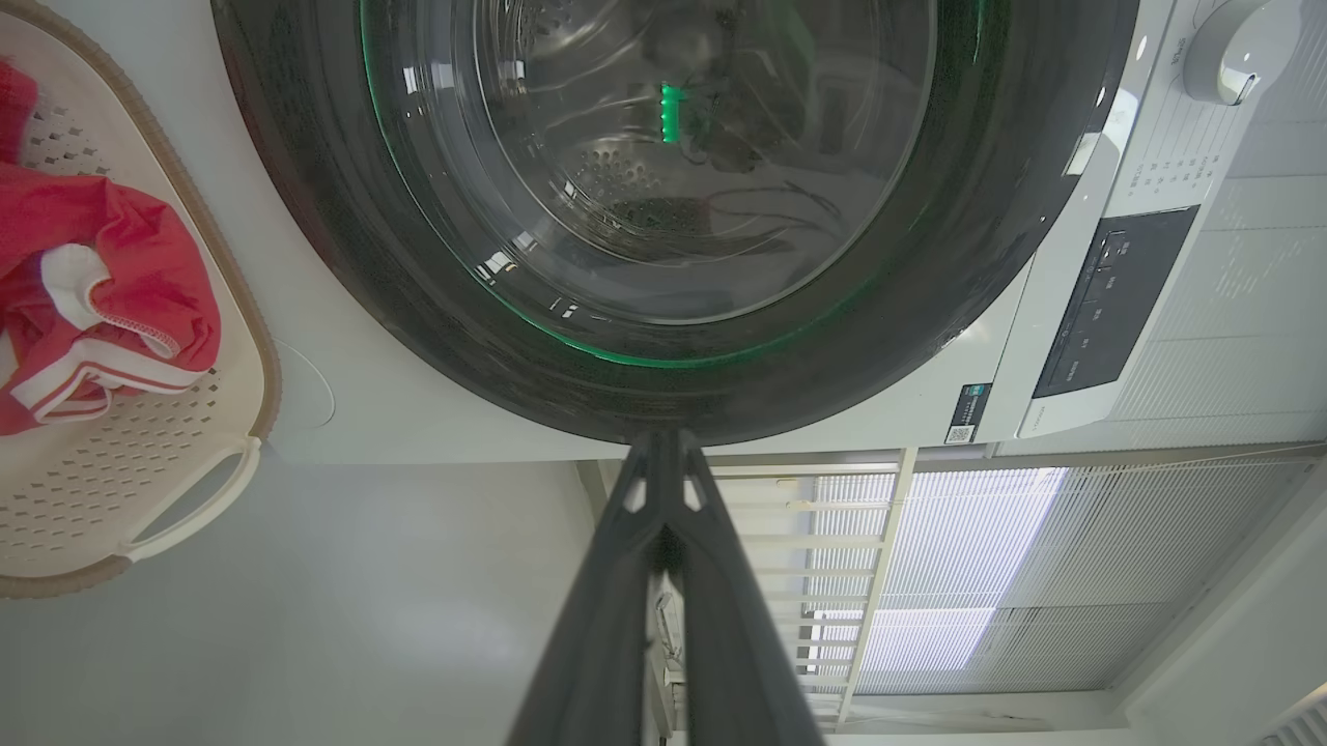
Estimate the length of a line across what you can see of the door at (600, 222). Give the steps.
Actual size ≈ 46.1 cm
Endpoints: (297, 222), (1054, 222)
Size in pixels = 1054 − 297 = 757 px
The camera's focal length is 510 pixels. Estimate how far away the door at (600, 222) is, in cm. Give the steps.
Depth = focal length × actual size ÷ size in pixels = 510 × 46.1 ÷ 757 = 31.1 cm
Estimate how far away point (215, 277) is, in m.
0.347
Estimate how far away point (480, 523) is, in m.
1.017
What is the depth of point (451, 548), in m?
0.910
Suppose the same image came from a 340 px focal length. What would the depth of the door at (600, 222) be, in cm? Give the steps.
Depth = focal length × actual size ÷ size in pixels = 340 × 46.1 ÷ 757 = 20.7 cm
